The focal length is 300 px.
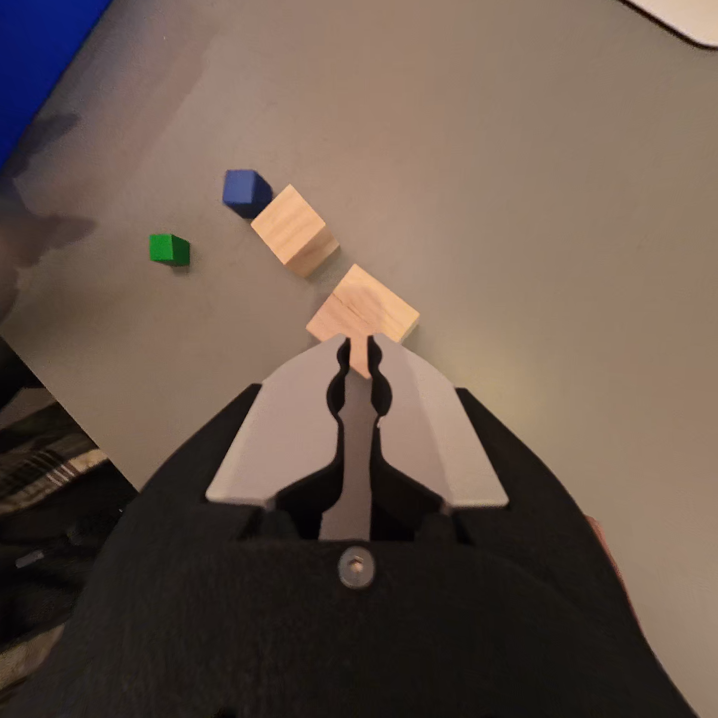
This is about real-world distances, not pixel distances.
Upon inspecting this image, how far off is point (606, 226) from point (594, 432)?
0.460 feet

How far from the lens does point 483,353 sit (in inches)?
8.59

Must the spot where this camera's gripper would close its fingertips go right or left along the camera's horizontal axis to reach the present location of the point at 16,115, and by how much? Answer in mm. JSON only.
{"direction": "left", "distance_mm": 310}

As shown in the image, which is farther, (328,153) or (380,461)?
(328,153)

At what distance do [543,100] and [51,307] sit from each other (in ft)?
1.451

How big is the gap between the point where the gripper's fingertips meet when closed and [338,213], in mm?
141

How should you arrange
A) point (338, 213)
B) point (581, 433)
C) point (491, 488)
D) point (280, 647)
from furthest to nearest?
point (338, 213) > point (581, 433) > point (491, 488) > point (280, 647)

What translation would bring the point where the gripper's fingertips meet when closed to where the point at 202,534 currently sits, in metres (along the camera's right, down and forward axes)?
(-0.030, 0.042, -0.087)

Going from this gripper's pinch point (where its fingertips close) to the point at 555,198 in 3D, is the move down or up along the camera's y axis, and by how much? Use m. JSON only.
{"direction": "up", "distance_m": 0.103}

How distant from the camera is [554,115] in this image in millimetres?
209

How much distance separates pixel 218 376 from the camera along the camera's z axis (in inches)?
9.98

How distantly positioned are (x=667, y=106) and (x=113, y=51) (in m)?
0.441

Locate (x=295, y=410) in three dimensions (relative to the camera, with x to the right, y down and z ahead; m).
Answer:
(-0.018, 0.015, 0.086)

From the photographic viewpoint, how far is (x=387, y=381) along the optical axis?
9.7cm

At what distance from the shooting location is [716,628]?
0.193m

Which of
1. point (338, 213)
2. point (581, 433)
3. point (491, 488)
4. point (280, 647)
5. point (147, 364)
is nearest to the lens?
point (280, 647)

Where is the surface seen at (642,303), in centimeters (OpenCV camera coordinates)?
(18.9, -3.7, 20.1)

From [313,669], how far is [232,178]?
267 millimetres

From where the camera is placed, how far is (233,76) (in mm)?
250

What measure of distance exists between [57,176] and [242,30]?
0.695ft

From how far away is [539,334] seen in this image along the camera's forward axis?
8.33 inches

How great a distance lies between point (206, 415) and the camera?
25.5cm

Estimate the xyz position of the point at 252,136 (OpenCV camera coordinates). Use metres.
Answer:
(-0.087, -0.183, 0.248)

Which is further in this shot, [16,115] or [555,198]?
[16,115]

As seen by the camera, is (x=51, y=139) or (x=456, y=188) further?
(x=51, y=139)

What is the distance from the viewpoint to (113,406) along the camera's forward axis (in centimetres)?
27.1

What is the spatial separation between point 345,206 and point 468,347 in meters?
0.144
